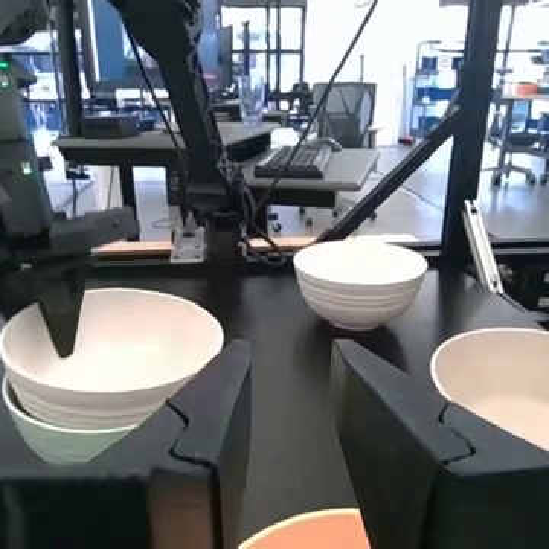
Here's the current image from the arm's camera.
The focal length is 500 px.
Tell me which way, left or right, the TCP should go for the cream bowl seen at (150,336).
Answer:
left
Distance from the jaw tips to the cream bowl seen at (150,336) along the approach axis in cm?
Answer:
26.9
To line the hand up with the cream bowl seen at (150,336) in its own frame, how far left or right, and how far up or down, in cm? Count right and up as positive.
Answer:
-9.1, -12.7
